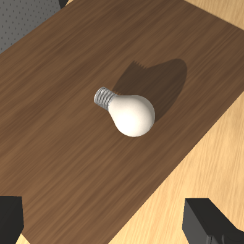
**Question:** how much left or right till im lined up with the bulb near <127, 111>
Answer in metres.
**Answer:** Right by 0.027 m.

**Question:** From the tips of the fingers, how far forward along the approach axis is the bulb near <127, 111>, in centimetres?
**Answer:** 21.1 cm.

